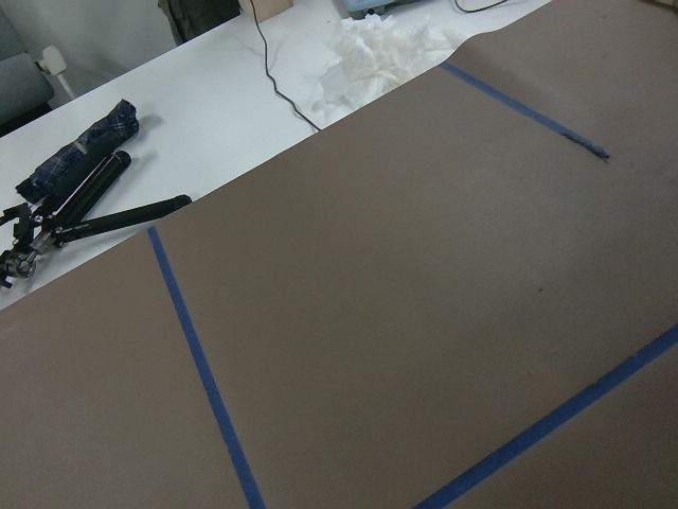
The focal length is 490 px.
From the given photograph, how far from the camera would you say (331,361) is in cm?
38.6

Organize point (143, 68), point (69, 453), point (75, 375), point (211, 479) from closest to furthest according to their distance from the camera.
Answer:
point (211, 479) → point (69, 453) → point (75, 375) → point (143, 68)

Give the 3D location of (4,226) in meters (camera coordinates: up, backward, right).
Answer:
(0.049, -0.784, -0.535)

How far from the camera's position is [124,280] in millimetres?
506

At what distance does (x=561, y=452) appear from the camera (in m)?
0.305

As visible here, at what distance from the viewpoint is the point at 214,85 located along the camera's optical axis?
93.5cm

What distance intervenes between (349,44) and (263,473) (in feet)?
2.038

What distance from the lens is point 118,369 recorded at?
0.436 meters

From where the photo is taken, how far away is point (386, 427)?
342 millimetres

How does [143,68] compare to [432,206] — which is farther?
[143,68]

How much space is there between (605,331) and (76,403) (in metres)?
0.427

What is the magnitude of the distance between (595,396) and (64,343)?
1.504ft

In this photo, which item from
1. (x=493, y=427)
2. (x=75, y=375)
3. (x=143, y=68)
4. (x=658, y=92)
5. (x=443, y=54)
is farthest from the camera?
(x=143, y=68)

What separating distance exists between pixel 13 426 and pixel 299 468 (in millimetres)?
270

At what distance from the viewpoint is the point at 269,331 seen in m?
0.420

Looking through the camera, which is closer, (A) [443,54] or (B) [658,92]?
(B) [658,92]

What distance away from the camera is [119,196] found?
787mm

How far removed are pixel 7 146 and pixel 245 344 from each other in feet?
3.001

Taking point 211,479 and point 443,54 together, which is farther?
point 443,54

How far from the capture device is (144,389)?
0.415 m

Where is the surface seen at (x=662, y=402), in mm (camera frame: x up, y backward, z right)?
(-91, -307, 203)

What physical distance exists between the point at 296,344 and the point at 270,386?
0.130 ft

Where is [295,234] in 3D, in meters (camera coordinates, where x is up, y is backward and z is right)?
(0.022, -0.485, -0.044)
